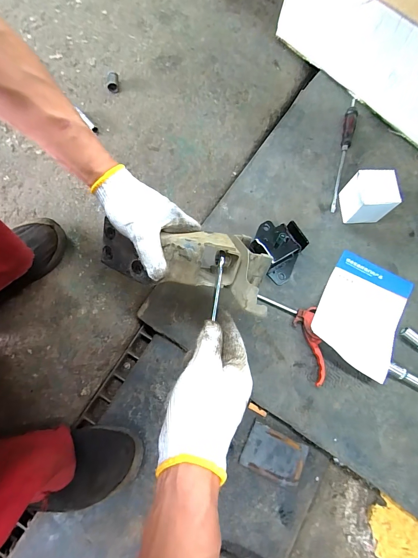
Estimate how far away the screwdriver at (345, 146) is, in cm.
61.0
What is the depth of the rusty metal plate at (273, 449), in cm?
47.2
